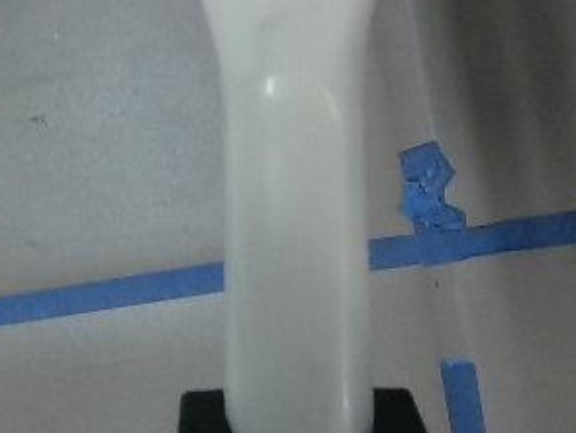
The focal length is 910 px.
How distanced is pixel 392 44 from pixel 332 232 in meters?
0.114

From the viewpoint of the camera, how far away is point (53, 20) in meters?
0.249

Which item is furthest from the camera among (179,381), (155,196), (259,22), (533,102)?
(179,381)

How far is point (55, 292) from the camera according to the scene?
0.284 meters

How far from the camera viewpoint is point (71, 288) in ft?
0.928

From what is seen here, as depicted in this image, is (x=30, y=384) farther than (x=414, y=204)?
Yes

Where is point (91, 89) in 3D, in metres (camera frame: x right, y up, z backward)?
(-0.056, 0.036, -0.256)

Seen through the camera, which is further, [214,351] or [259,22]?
[214,351]

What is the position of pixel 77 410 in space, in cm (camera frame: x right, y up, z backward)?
(-6.9, -6.3, -30.0)

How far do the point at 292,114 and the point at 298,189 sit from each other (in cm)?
1.1

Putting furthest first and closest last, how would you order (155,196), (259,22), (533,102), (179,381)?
(179,381), (155,196), (533,102), (259,22)

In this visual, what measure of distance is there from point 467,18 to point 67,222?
0.131m

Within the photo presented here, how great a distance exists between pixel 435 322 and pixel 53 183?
0.393 feet

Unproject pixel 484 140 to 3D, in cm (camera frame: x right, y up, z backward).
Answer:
(5.3, 2.1, -25.1)

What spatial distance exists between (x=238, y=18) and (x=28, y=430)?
0.210m

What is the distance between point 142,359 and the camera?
0.951 ft

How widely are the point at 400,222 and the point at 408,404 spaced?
11.2cm

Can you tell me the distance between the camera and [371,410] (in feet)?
0.483

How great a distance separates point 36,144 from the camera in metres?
0.265

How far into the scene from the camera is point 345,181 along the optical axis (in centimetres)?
14.2

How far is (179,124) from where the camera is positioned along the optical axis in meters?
0.258

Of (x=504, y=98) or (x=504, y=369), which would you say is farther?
(x=504, y=369)

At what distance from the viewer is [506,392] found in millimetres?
281
